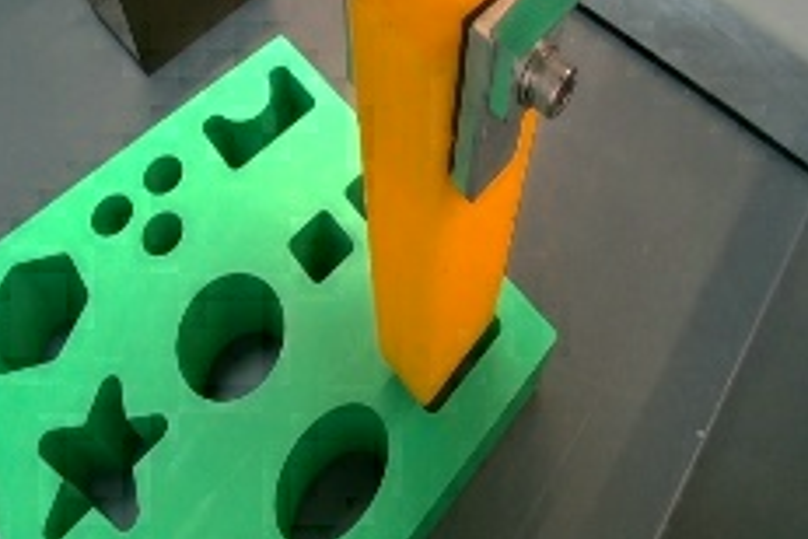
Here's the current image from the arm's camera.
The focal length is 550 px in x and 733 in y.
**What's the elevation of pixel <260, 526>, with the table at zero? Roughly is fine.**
2 inches.

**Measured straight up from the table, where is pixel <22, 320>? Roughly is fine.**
1 inch.

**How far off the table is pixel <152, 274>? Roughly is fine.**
2 inches.

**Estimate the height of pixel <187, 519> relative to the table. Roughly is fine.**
2 inches.

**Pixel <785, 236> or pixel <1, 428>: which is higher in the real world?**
Pixel <1, 428>.

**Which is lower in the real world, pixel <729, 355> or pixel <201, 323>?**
Pixel <729, 355>.

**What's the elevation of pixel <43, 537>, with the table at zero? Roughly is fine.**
2 inches.

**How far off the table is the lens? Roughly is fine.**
11 inches.

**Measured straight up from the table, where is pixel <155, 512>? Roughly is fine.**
2 inches.

